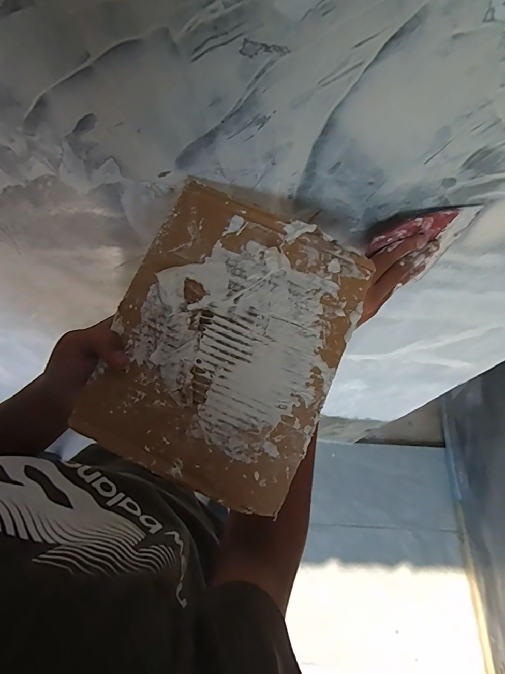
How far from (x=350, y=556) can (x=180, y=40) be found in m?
1.506

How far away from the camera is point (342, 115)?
29.4cm

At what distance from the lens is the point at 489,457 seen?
117.6cm

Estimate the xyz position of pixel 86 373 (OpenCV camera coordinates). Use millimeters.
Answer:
(-141, 31, 319)

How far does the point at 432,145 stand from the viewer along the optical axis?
1.019 ft

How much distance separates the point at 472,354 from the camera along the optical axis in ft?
2.170

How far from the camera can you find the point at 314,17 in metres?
0.237

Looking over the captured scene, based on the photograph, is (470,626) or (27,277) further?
(470,626)

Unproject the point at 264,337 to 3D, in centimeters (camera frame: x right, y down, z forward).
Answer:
(1.0, 0.1, 31.5)

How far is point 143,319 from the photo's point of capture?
322mm

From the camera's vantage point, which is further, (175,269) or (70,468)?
(70,468)

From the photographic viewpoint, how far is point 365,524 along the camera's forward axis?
1.370 metres

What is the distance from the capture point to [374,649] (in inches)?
48.50

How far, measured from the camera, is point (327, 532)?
4.501 feet

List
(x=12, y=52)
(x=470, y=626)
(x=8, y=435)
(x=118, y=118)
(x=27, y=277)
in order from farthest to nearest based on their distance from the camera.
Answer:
(x=470, y=626), (x=27, y=277), (x=8, y=435), (x=118, y=118), (x=12, y=52)

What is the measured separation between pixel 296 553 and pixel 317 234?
0.303 metres

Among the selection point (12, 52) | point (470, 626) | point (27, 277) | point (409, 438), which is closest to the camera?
point (12, 52)

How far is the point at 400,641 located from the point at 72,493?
1391mm

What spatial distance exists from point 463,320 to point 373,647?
1242mm

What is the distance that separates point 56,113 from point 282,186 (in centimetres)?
19.6

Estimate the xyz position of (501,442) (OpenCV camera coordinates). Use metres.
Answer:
(0.728, 0.308, 1.100)

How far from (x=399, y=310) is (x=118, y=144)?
1.352 ft

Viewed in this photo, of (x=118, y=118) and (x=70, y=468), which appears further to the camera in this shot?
(x=70, y=468)
